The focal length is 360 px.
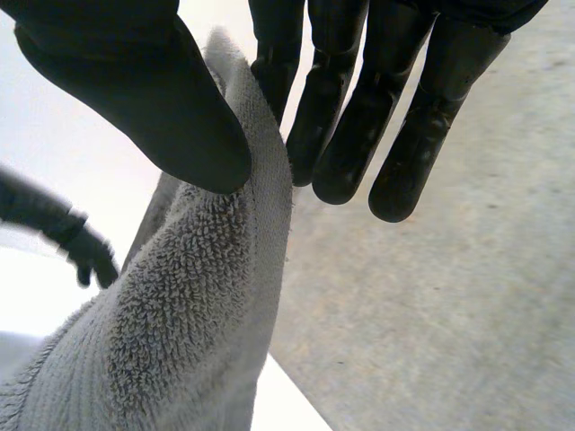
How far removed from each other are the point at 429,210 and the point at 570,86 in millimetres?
312

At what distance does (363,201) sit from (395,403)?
0.395 meters

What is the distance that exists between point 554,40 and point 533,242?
15.56 inches

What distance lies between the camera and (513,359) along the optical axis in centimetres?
51.5

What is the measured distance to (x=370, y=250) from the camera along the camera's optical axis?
0.727 meters

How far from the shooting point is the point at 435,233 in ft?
2.154

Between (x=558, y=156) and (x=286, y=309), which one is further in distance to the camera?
(x=286, y=309)

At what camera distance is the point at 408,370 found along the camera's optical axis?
59.9 cm

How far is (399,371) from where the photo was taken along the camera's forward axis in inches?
23.92

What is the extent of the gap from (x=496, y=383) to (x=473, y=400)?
0.042 metres

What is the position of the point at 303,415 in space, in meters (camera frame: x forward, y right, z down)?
(0.633, 0.034, 0.365)

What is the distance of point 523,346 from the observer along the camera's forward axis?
1.685 feet

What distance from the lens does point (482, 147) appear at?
0.660m

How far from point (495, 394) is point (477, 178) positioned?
358 millimetres

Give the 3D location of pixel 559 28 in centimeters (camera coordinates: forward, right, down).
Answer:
(65.5, 51.3, -34.4)

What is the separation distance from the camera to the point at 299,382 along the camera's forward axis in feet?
2.350

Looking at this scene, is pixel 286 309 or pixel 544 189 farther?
pixel 286 309

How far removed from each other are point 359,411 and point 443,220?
377mm

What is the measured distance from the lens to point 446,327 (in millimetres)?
586

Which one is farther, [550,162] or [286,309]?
[286,309]

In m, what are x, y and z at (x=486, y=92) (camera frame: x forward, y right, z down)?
(0.696, 0.401, -0.238)
